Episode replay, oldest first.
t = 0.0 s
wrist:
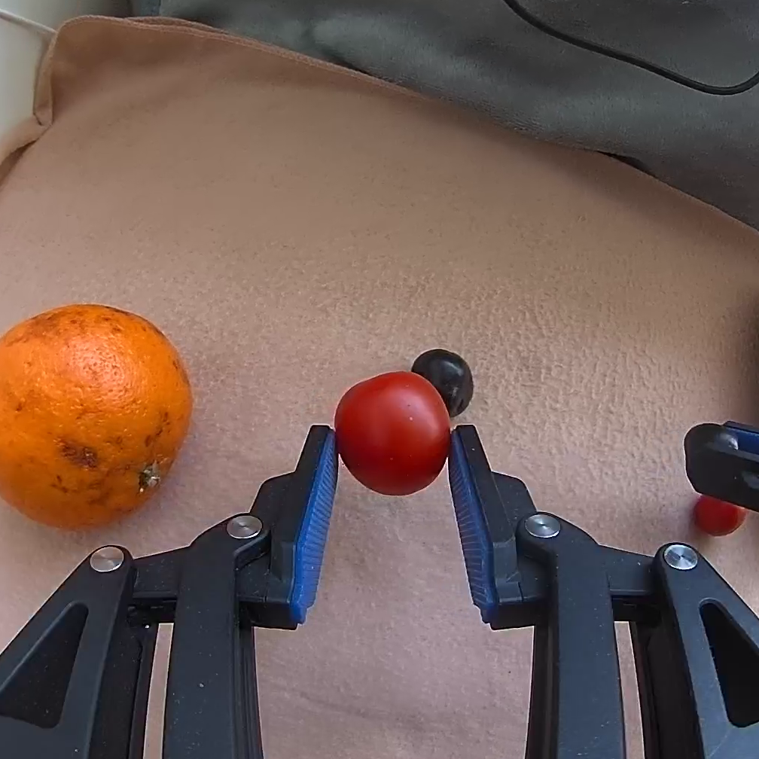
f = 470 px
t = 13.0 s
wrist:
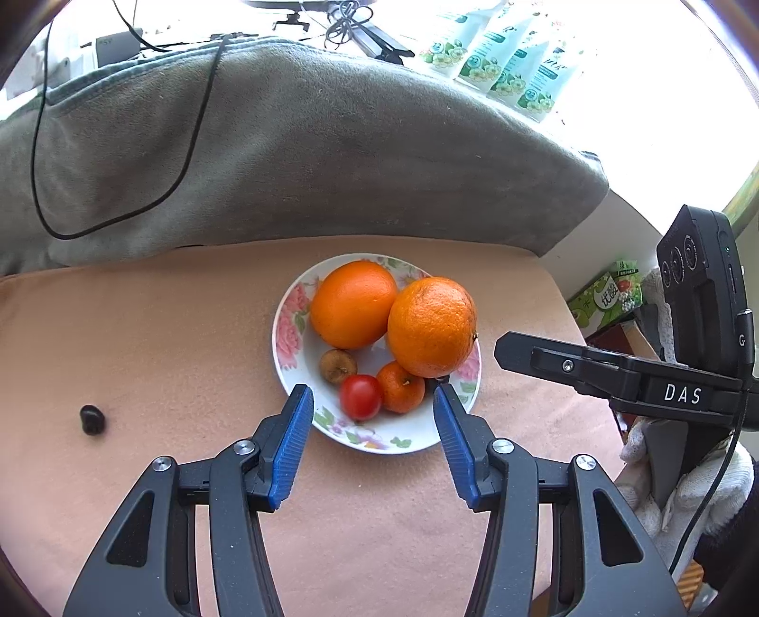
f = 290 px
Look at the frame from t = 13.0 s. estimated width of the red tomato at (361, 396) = 1.2 in
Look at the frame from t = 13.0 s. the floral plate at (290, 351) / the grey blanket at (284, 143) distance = 6.0 in
